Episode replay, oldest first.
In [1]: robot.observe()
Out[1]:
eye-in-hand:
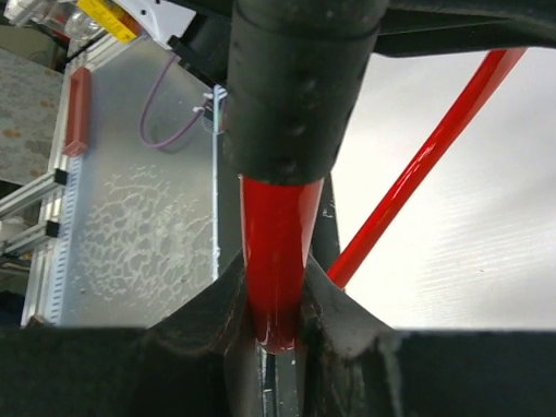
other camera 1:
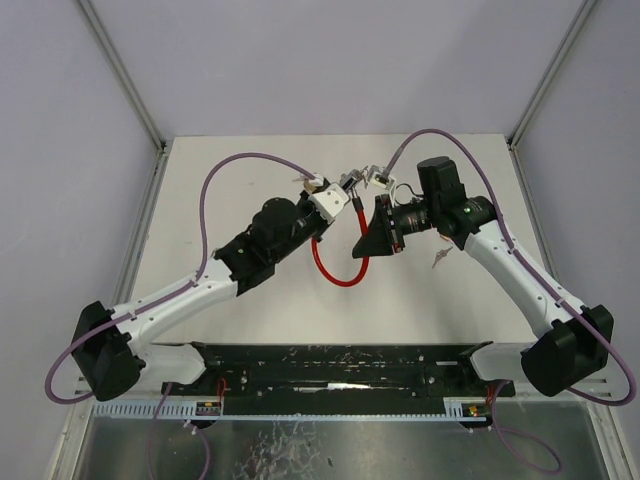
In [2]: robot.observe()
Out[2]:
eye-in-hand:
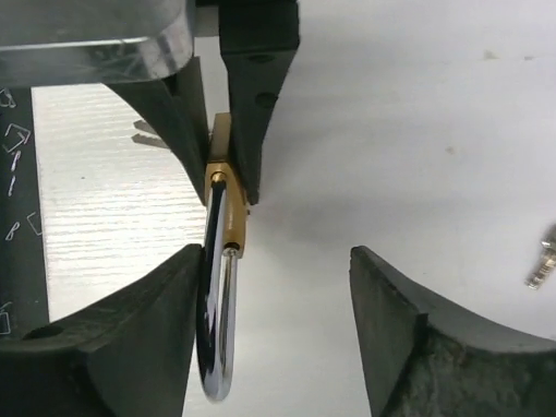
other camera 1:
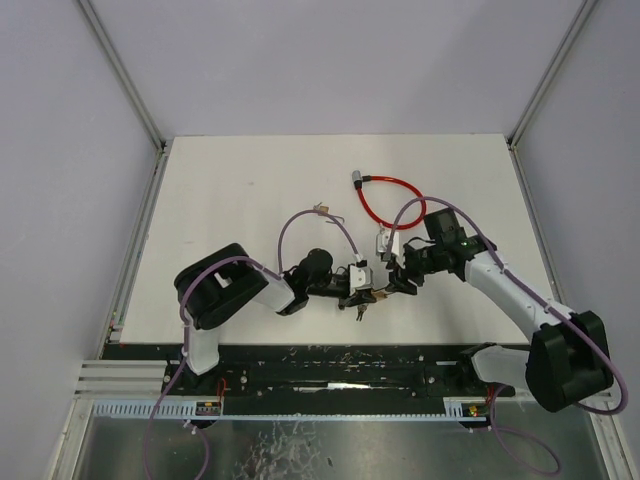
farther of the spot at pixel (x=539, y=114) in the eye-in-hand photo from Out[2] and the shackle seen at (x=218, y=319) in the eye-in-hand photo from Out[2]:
The spot at pixel (x=539, y=114) in the eye-in-hand photo from Out[2].
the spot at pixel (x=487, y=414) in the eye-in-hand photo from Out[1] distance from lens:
0.031 m.
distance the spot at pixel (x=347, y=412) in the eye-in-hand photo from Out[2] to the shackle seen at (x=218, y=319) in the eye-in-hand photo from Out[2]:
0.148 m.
